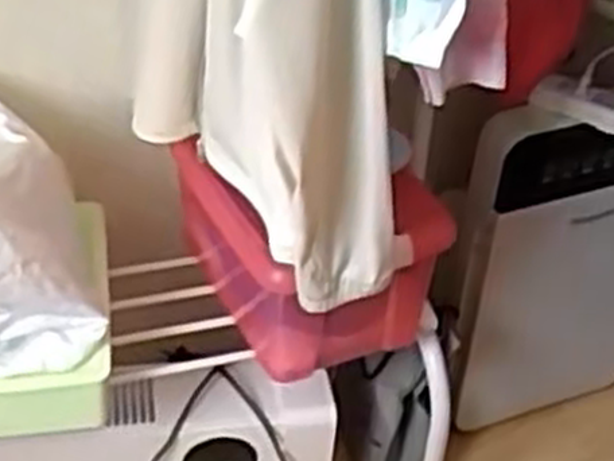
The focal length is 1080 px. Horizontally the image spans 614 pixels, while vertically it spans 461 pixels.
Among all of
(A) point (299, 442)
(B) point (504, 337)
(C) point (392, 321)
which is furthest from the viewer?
(B) point (504, 337)

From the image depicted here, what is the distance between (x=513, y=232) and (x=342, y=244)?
50.9 centimetres

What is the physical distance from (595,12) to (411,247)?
359 mm

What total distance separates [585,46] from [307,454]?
624mm

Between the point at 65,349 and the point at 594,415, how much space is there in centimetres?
93.5

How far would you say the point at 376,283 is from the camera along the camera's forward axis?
101.8 centimetres

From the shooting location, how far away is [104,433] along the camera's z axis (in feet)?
4.449

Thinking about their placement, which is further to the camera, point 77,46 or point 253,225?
point 77,46

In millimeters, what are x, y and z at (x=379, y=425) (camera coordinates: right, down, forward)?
(99, 268, 1487)

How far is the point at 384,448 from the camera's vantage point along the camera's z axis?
1.491 m

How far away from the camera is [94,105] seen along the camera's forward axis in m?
1.272

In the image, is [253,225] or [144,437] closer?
[253,225]

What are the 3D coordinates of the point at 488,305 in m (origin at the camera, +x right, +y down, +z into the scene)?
(0.258, 0.106, 1.537)

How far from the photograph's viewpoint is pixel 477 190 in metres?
1.384

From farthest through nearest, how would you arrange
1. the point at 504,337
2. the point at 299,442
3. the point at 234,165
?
the point at 504,337 > the point at 299,442 > the point at 234,165

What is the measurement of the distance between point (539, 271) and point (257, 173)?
0.654 m

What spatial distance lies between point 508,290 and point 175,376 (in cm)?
51.6

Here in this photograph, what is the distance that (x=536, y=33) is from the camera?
3.846 ft

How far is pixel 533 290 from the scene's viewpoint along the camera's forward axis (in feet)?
5.169

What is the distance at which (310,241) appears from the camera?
959mm

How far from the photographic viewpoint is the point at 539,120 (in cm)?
136.2

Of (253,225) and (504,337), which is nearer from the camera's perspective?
(253,225)

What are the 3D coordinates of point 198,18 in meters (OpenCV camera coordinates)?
(-0.113, -0.221, 1.118)
